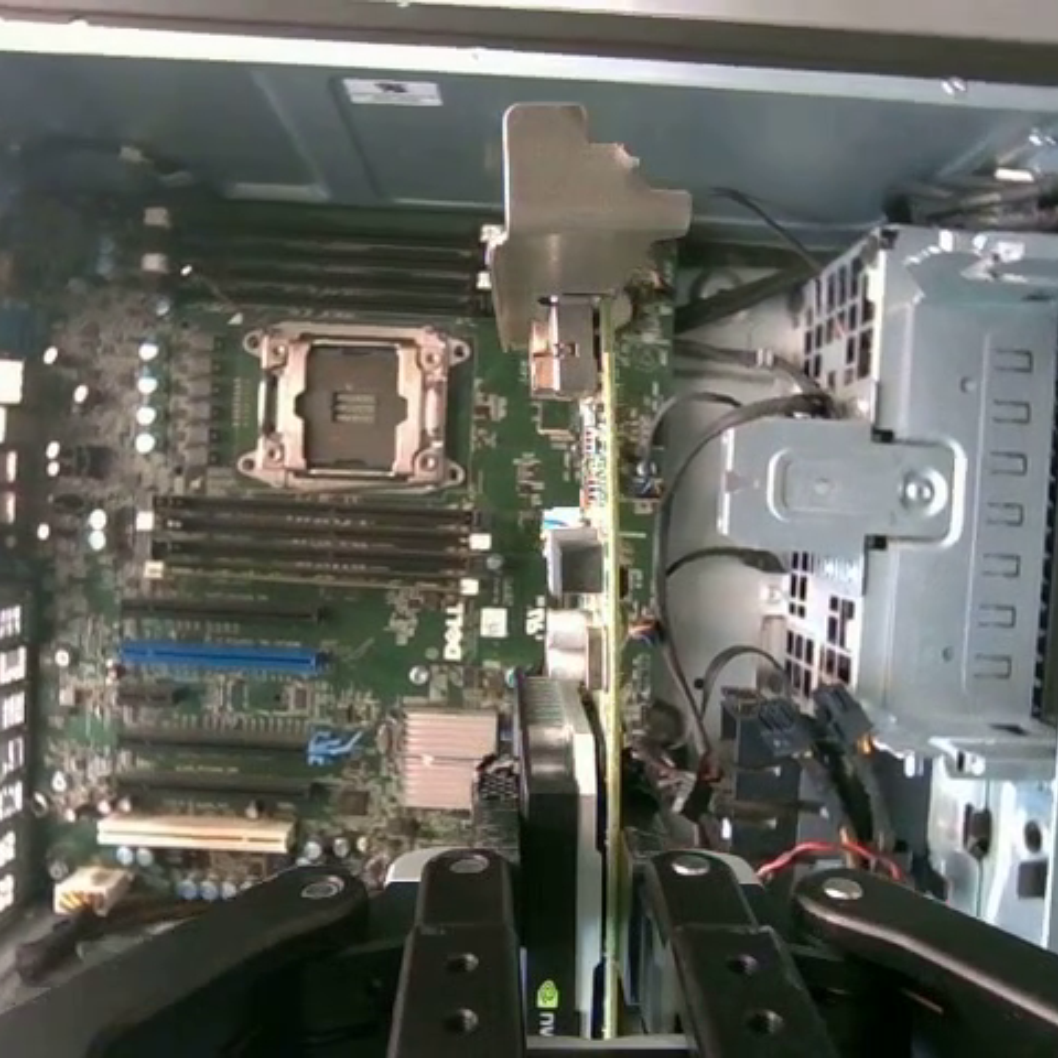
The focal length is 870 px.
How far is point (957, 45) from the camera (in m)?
0.248
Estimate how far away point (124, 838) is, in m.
0.389
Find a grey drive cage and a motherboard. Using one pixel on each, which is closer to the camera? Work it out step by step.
Grey drive cage: at (924, 486), depth ~ 32.0 cm
Motherboard: at (351, 552), depth ~ 39.5 cm
Comparison: 32.0 < 39.5
Closer to the camera: grey drive cage
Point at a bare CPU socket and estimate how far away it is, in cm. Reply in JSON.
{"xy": [351, 402], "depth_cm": 39.4}
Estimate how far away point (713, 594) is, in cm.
41.3
